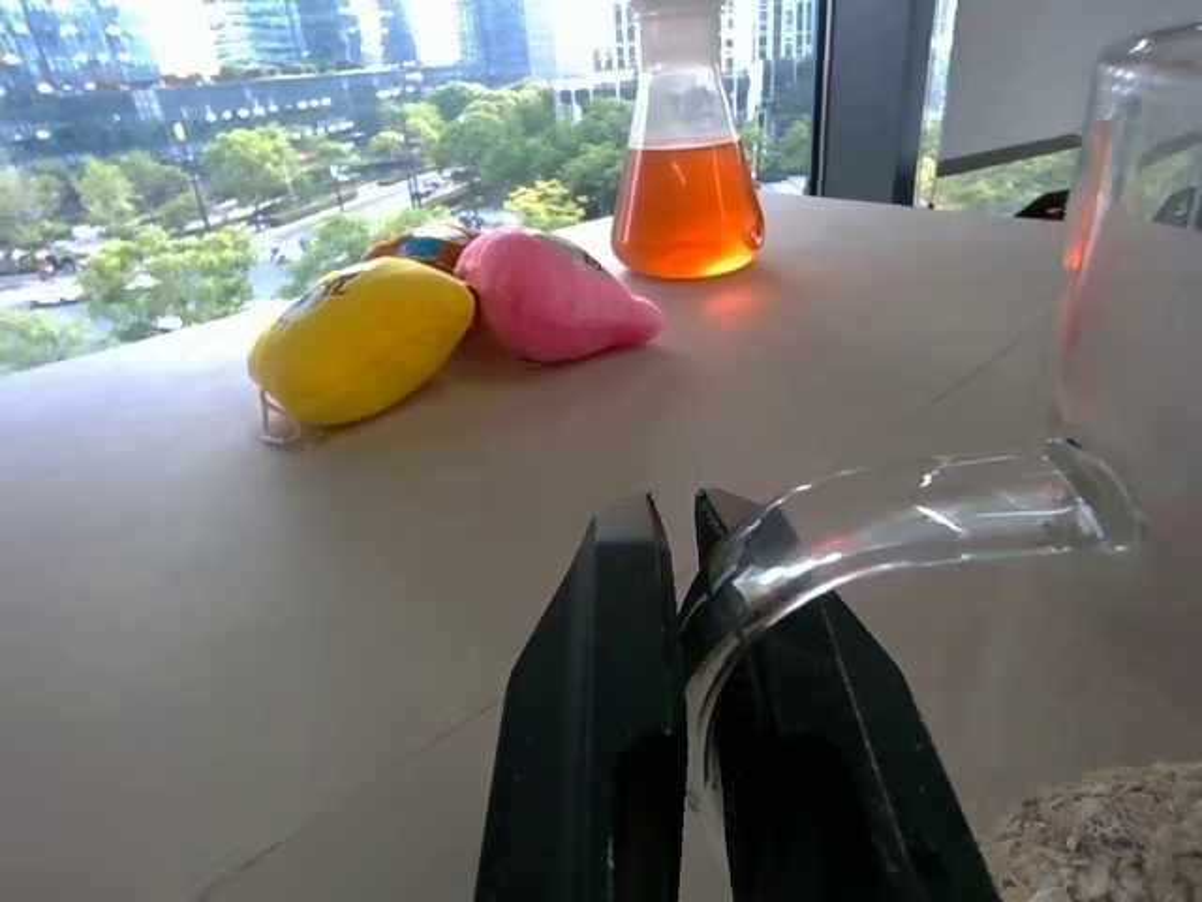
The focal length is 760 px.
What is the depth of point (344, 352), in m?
0.301
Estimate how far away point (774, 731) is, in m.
0.063
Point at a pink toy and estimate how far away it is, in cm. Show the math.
Pixel: (553, 305)
Opposite edges: (471, 244), (608, 347)
Apparent size = √((608 − 471)² + (347 − 244)²) = 171 px
True size ≈ 7.9 cm
Distance = focal length × true size / apparent size = 760 × 7.9 / 171 = 35.1 cm
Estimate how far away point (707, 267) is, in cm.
46.8
